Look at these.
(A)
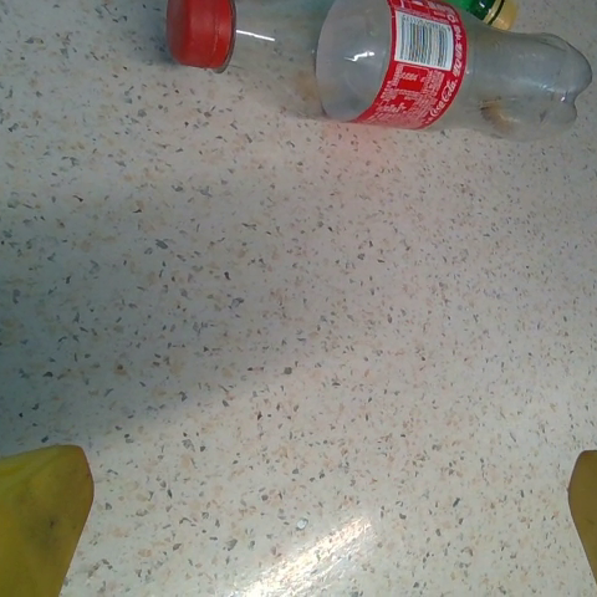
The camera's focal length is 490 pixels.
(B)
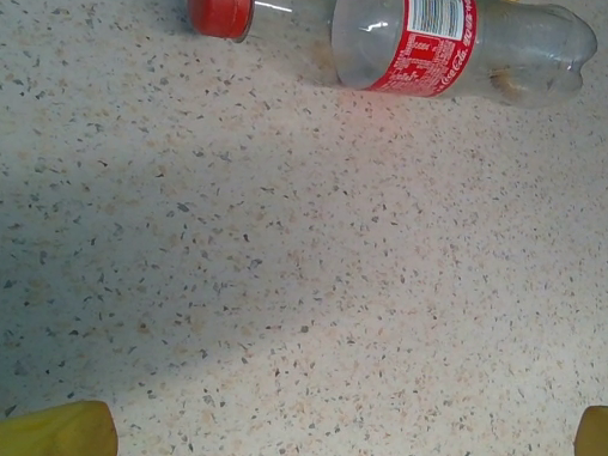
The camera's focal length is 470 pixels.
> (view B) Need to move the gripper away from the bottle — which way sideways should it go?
Left.
